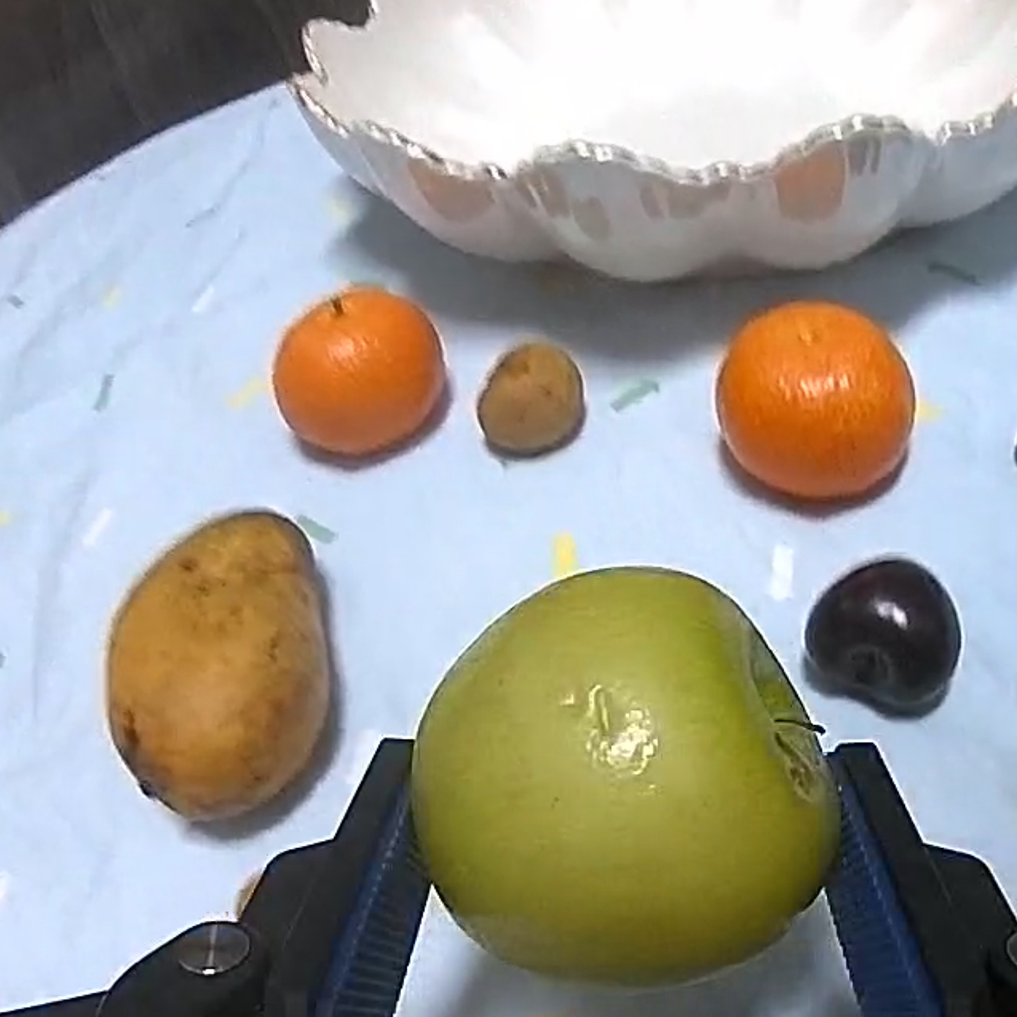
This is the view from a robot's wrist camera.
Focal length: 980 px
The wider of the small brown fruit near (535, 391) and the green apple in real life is the green apple.
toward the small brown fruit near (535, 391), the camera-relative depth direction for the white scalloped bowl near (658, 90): closer
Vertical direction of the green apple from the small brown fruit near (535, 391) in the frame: down
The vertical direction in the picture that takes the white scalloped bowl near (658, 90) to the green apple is down.
